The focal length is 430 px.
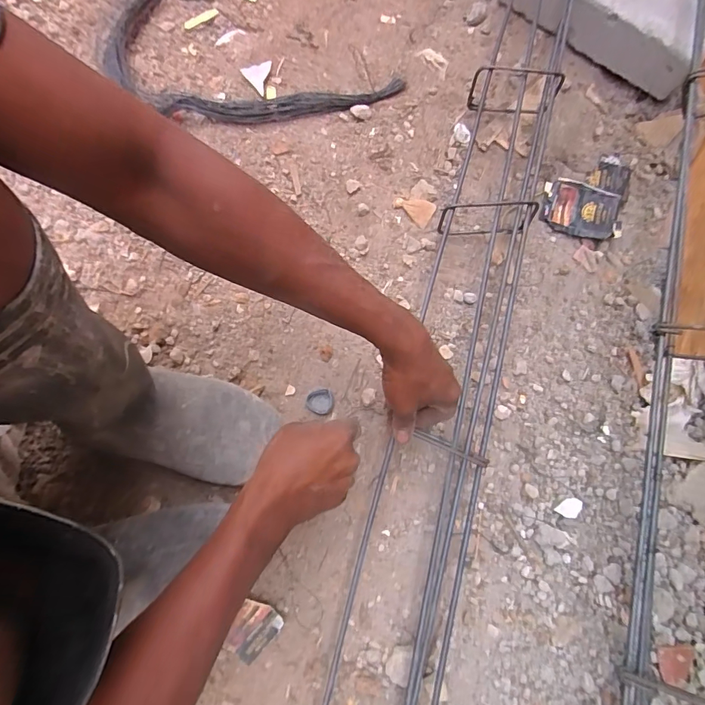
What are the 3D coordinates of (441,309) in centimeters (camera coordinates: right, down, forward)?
(12.0, -5.8, 57.5)

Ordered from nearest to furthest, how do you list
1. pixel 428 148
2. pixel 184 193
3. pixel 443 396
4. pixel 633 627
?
1. pixel 184 193
2. pixel 443 396
3. pixel 633 627
4. pixel 428 148

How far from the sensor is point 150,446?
0.438 m

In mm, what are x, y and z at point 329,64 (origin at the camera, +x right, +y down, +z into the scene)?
(-36, -448, 664)

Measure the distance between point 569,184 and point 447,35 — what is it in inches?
12.28

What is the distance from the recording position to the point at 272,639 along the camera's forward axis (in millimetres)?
469

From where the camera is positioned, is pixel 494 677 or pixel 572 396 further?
pixel 572 396

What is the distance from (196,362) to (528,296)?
1.458 ft

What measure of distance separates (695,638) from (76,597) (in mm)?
608

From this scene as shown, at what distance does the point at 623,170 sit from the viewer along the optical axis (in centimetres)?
59.6

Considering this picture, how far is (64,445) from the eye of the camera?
20.35 inches

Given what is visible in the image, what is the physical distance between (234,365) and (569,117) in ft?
1.972

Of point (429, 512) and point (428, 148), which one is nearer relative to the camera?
point (429, 512)

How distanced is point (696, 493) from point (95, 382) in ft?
2.037

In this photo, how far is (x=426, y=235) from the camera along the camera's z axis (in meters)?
0.591

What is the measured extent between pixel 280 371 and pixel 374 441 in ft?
0.492

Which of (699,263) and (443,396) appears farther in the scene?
(699,263)

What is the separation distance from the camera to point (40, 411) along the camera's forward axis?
0.307 m

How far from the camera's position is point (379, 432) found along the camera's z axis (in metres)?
0.533

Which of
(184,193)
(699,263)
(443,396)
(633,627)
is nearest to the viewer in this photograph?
(184,193)

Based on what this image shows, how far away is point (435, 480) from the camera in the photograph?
518mm

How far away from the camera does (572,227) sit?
0.585 meters

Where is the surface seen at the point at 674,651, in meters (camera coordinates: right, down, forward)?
(0.346, 0.321, 0.457)
